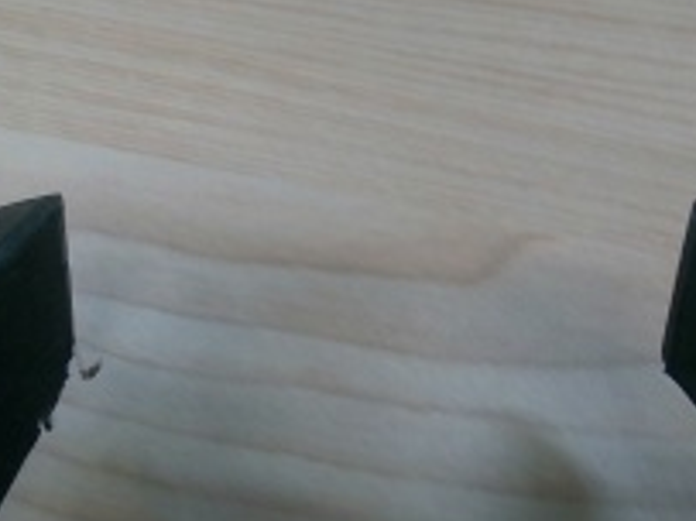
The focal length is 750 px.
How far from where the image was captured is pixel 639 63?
16.7cm

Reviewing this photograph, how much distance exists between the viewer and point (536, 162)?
0.148m

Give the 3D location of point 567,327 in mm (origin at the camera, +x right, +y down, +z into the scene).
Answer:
(37, 11, 130)

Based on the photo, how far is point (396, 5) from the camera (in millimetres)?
168

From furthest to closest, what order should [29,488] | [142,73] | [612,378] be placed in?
[142,73] > [612,378] > [29,488]

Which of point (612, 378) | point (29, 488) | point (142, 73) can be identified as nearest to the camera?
point (29, 488)

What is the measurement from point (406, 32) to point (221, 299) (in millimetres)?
77

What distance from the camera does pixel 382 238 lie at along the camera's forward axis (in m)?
0.135

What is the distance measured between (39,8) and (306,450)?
0.369 feet

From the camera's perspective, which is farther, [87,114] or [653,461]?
[87,114]

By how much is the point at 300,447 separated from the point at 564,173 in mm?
75

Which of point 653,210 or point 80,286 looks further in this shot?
point 653,210

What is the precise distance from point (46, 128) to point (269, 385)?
0.223 feet

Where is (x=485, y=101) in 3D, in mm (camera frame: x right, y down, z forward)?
(28, -33, 155)

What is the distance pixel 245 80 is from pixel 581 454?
9.3 centimetres

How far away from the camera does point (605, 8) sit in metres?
0.175

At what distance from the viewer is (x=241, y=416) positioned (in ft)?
0.379

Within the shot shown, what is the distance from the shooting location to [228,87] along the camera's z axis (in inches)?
5.89

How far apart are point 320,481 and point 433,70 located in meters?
0.090

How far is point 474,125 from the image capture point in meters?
0.152

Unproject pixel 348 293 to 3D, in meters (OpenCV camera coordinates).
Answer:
(0.000, 0.005, 0.129)

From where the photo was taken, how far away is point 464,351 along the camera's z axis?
0.126 m
